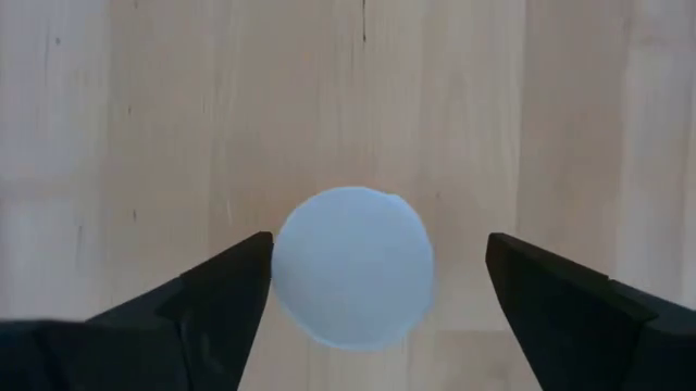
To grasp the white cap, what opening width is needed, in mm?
44 millimeters
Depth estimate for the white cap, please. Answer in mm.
94 millimeters
